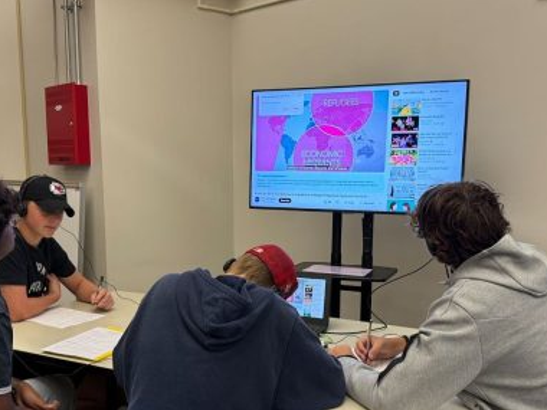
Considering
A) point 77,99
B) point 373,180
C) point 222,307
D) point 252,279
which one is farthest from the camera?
point 77,99

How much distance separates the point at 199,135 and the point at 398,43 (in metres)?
1.25

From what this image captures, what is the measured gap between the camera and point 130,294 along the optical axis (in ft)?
9.24

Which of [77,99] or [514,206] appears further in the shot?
[77,99]

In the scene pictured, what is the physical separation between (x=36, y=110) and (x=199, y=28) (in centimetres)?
113

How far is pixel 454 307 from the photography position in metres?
1.44

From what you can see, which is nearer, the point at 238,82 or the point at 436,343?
the point at 436,343

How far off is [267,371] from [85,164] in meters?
2.21

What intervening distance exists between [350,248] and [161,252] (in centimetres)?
108

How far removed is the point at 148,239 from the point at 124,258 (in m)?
0.18

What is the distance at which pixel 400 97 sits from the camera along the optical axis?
2425mm

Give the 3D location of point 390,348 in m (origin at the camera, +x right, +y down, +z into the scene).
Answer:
(0.37, 0.45, 1.87)

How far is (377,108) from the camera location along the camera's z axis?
2466mm

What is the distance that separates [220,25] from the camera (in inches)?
144

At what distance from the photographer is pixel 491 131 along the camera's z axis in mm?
2675

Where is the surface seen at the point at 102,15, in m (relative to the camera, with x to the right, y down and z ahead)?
(-0.86, -0.95, 3.12)

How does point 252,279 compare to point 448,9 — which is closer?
point 252,279

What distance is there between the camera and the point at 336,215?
265 centimetres

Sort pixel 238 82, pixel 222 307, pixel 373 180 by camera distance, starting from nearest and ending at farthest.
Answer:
pixel 222 307 → pixel 373 180 → pixel 238 82

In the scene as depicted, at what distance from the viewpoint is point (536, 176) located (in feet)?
8.35

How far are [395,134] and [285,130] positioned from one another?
0.48 m

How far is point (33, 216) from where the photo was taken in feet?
7.50

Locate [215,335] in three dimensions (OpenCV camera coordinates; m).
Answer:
(-0.13, 0.29, 1.31)
